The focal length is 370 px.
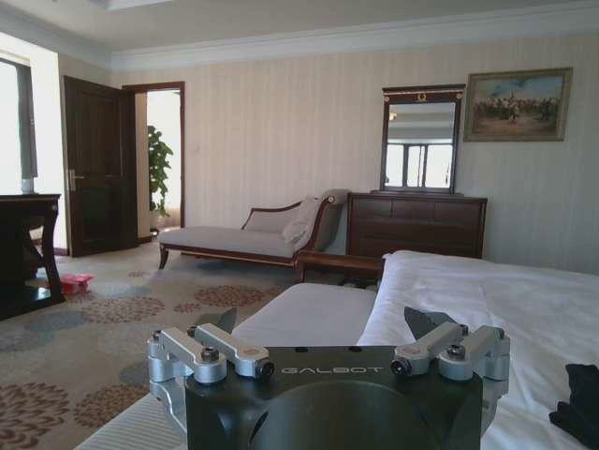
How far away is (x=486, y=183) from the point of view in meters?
3.40

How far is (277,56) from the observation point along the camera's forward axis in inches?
154.65

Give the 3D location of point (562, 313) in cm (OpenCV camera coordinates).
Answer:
(71.6, 22.8, 100.0)

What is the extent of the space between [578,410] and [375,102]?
11.528 feet

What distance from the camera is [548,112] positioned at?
3.17 meters

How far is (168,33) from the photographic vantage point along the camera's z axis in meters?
3.90

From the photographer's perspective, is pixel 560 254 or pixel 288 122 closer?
pixel 560 254

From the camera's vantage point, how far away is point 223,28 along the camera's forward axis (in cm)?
373.5

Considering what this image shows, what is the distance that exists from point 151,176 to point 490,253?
4.36 metres

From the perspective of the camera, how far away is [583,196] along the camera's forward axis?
315.8 cm

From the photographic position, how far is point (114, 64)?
4.64 meters

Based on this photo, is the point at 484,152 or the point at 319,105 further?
the point at 319,105

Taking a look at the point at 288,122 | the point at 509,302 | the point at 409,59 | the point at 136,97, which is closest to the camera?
the point at 509,302

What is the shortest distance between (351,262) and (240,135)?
9.081 feet

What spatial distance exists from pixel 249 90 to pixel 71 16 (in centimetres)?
183.0

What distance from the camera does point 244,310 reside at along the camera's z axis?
2.70 meters

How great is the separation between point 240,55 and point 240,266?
7.654 feet

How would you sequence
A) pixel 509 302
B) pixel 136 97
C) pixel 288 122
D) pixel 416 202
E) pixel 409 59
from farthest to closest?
pixel 136 97, pixel 288 122, pixel 409 59, pixel 416 202, pixel 509 302

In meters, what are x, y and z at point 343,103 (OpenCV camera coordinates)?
(0.433, -1.290, 3.754)

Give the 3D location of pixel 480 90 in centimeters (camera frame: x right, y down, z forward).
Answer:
(163.4, -126.7, 332.0)

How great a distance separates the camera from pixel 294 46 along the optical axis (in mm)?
3853

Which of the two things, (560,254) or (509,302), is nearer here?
(509,302)

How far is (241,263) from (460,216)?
231.2cm
